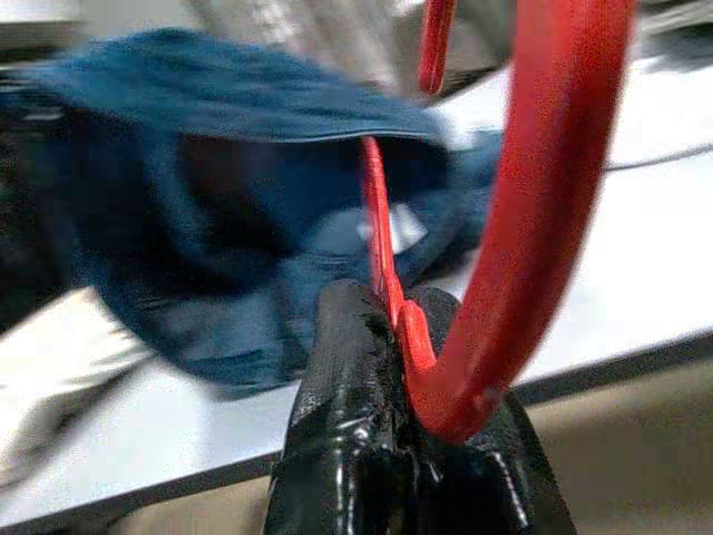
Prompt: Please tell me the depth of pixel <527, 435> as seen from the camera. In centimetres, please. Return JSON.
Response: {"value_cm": 6.2}

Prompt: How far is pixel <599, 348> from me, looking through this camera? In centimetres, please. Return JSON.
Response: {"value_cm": 19.4}

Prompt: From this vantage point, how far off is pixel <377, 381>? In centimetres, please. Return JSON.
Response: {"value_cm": 6.1}

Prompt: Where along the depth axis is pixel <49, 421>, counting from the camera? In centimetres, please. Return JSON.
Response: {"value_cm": 42.3}

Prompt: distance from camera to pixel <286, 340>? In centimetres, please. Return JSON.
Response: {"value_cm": 28.9}

